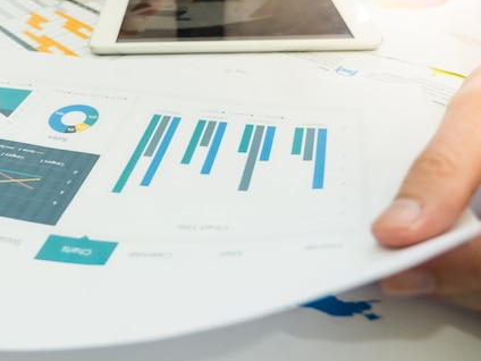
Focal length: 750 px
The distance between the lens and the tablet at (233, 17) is 540mm.
